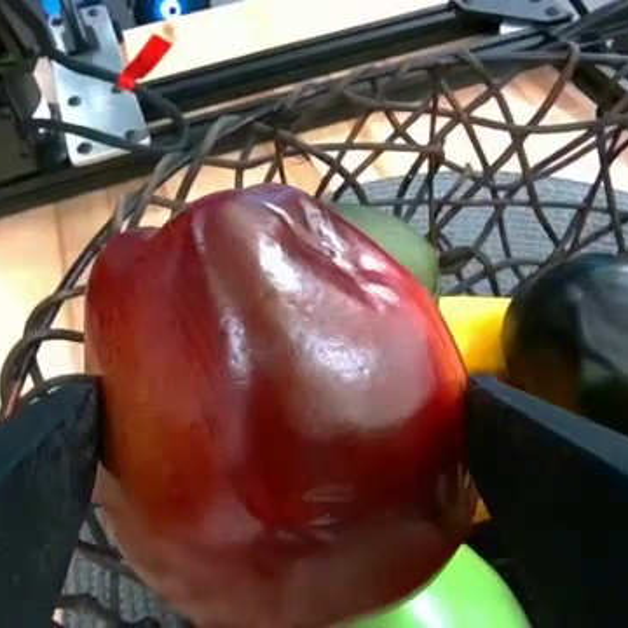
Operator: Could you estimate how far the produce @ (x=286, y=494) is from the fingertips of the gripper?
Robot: 1.0 in
